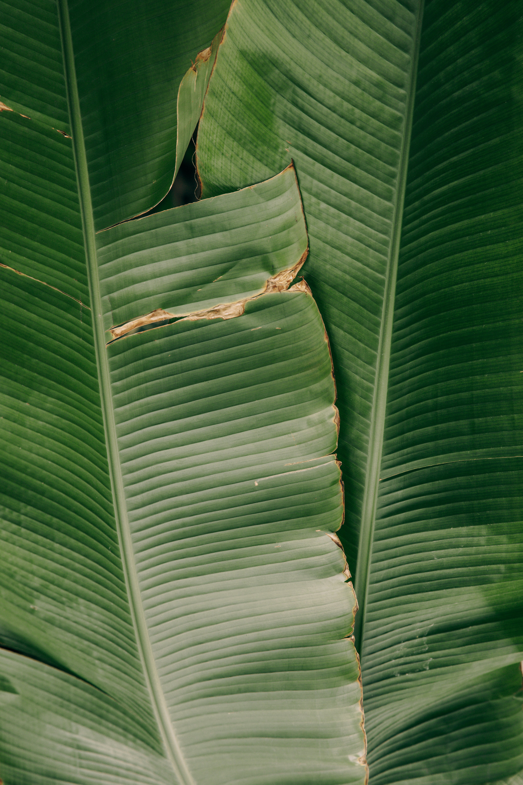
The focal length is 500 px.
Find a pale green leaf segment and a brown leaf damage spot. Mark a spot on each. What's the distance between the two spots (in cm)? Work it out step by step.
Pale green leaf segment: at (202, 253), depth ≈ 55.2 cm
Brown leaf damage spot: at (217, 308), depth ≈ 55.8 cm
Gap in the image plane ≈ 6.3 cm
Depth gap = 55.8 - 55.2 = 0.6 cm
Straight-line distance = √(gap in the image plane² + depth gap²) = √(6.3² + 0.6²) = 6.3 cm
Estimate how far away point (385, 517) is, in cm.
67.8
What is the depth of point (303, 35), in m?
0.53
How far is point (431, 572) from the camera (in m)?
0.66
